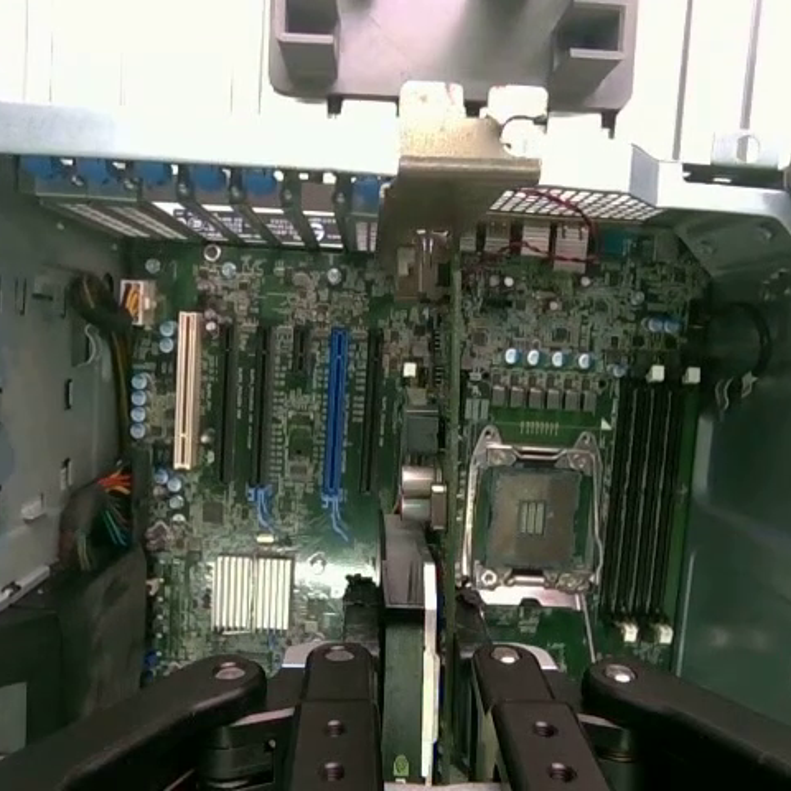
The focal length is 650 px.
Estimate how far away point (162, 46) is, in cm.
36.8
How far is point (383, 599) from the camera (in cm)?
13.4
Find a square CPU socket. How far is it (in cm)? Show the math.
Location: (533, 503)
Edges: (526, 571), (534, 469)
Size in the image = √((534 − 526)² + (571 − 469)²) = 102 px
True size ≈ 5.9 cm
Distance from the camera = focal length × true size / size in the image = 650 × 5.9 / 102 = 37.6 cm
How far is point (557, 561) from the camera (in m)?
0.373
